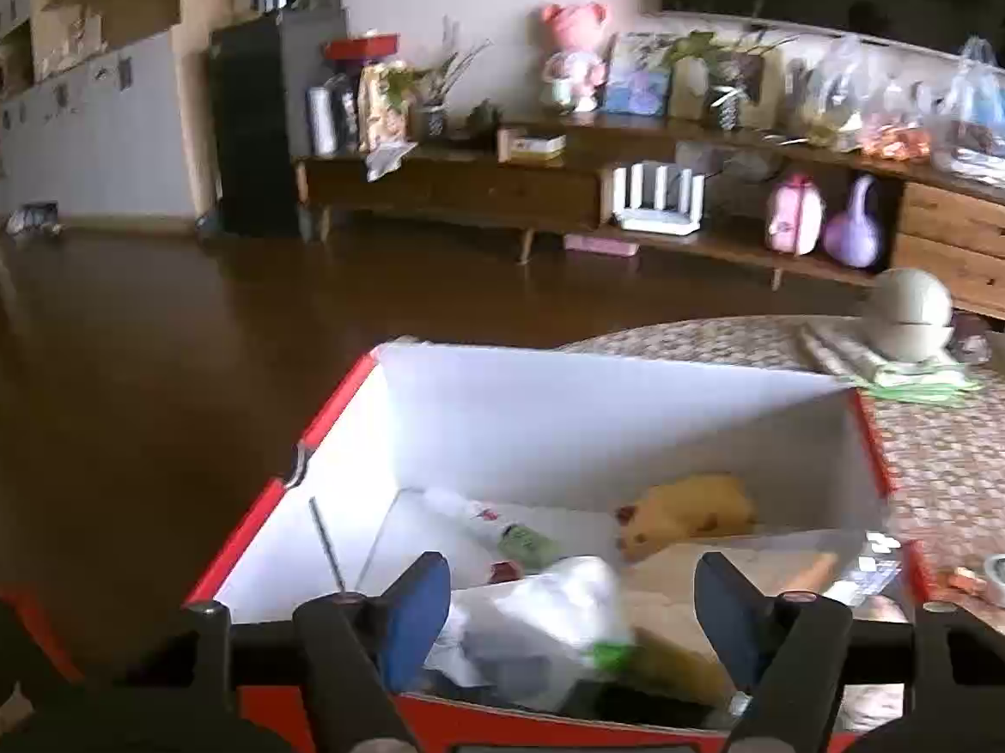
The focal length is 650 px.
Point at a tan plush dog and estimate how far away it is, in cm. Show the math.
Pixel: (701, 504)
Edges: (621, 527), (748, 498)
Span in pixels = √((748 - 621)² + (527 - 498)²) = 130 px
True span ≈ 7.0 cm
Depth = focal length · true span / span in pixels = 650 · 7.0 / 130 = 35.0 cm
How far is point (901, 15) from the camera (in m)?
1.355
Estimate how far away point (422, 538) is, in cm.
37.1
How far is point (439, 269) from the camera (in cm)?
198.6
